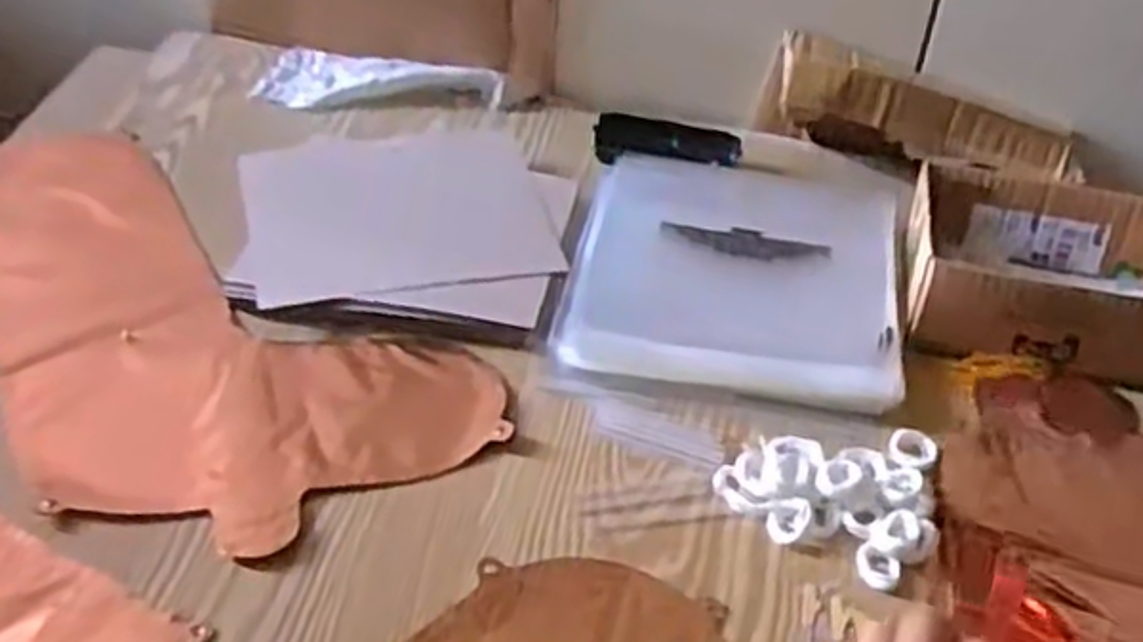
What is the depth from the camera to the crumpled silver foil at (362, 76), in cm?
88.5
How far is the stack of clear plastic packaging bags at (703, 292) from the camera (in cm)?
76.2
